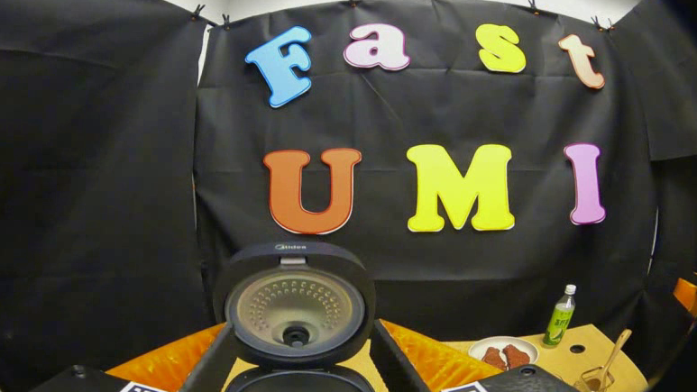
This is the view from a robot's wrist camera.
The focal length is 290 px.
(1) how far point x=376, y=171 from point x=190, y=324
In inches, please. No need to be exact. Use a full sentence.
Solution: Measured in 3D, the distance from point x=376, y=171 to point x=190, y=324 is 36 inches.
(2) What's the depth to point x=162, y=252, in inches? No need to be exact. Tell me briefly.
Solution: The distance between the lens and point x=162, y=252 is 31 inches.
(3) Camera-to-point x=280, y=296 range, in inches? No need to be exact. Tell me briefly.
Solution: The camera depth at point x=280, y=296 is 13 inches.
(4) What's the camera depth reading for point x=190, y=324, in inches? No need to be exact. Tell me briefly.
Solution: The z-distance from the camera to point x=190, y=324 is 33 inches.
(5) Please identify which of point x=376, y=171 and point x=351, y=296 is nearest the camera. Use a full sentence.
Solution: In the comparison between point x=376, y=171 and point x=351, y=296, the closer to the camera is point x=351, y=296.
